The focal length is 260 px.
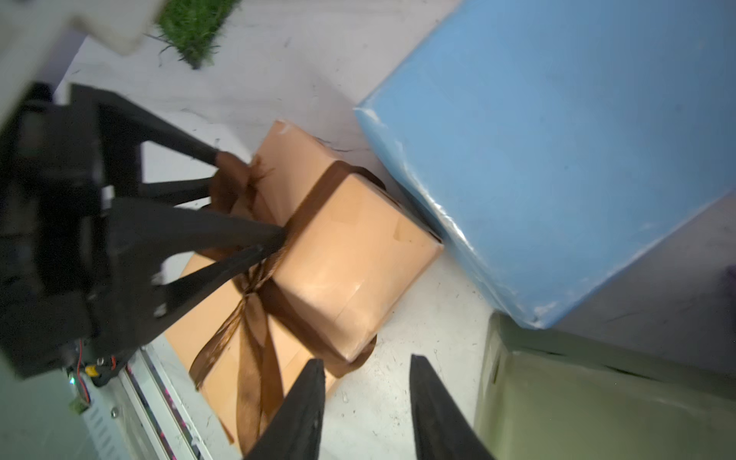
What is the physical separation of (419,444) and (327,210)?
0.107m

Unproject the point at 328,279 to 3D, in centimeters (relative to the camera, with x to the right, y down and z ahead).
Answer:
(-2.0, 2.9, 14.7)

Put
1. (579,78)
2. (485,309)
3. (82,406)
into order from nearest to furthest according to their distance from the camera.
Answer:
(579,78) → (485,309) → (82,406)

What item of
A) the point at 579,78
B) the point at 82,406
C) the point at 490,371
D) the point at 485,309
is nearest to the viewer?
the point at 579,78

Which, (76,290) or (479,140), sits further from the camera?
(479,140)

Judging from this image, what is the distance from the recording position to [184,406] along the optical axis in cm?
25.5

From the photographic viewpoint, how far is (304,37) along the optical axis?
24.1cm

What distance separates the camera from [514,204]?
0.110 metres

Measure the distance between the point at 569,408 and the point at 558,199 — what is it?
0.273ft

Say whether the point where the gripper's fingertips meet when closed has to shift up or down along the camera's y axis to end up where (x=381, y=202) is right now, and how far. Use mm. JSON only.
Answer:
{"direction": "up", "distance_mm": 62}

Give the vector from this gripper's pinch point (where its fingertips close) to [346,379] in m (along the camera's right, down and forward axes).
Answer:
(-0.014, 0.065, 0.112)

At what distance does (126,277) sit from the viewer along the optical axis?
89 mm

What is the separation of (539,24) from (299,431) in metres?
0.165

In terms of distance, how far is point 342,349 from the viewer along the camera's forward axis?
0.142m

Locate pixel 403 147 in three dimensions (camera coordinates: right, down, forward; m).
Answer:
(0.020, -0.035, 0.127)

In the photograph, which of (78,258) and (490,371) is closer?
(78,258)

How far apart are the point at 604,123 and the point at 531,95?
29 mm

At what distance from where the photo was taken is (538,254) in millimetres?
106

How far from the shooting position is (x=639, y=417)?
0.102m

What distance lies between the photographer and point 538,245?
106mm

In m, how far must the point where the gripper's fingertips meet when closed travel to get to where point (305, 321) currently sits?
0.064

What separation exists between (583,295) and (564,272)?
0.010m

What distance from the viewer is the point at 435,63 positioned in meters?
0.124

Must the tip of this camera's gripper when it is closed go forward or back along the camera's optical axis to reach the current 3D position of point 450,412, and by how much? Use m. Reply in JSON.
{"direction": "back", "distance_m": 0.027}

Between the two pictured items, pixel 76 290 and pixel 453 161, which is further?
pixel 453 161

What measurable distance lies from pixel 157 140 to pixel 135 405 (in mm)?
292

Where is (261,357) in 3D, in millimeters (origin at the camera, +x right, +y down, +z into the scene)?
(-60, 73, 151)
